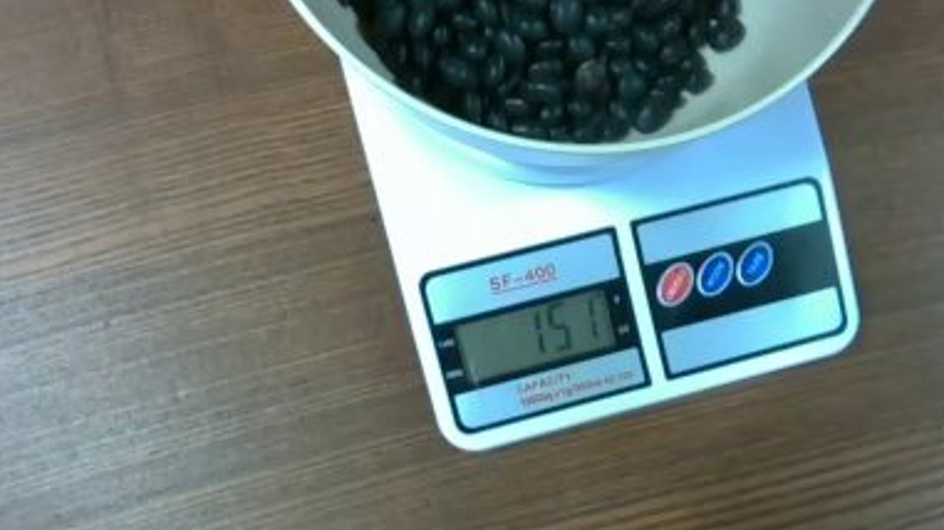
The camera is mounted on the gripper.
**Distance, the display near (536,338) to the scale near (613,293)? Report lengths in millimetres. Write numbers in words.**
thirty millimetres

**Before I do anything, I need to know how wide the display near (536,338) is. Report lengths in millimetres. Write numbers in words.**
twenty millimetres

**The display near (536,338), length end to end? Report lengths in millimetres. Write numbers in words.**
fifty-one millimetres

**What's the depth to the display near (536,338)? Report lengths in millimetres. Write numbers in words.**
two hundred seventy-one millimetres

